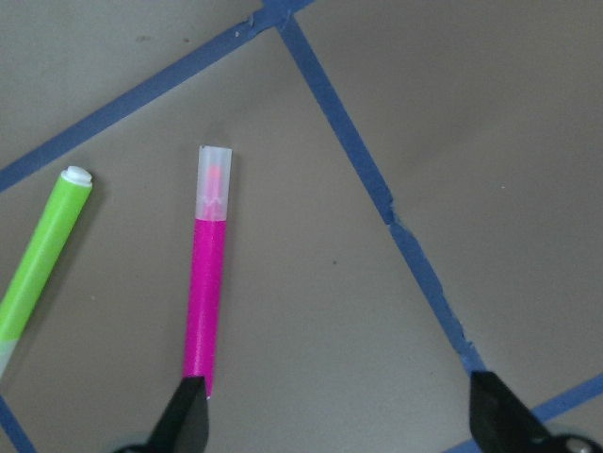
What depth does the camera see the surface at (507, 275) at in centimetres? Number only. 21.5
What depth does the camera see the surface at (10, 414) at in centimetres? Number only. 24.1
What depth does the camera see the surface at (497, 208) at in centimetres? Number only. 21.1
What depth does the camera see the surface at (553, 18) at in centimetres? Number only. 20.0
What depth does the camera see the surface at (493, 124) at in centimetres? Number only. 20.7
